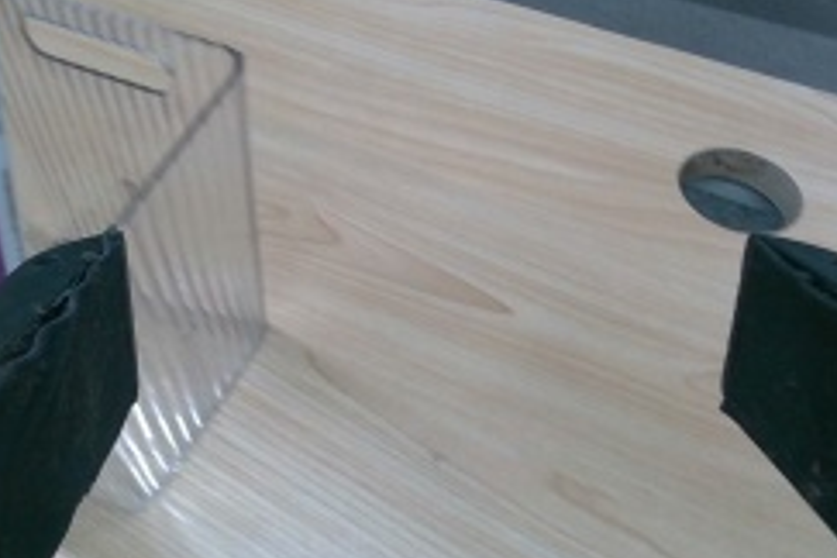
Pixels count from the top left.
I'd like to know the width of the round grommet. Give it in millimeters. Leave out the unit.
50
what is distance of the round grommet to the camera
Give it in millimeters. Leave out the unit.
322
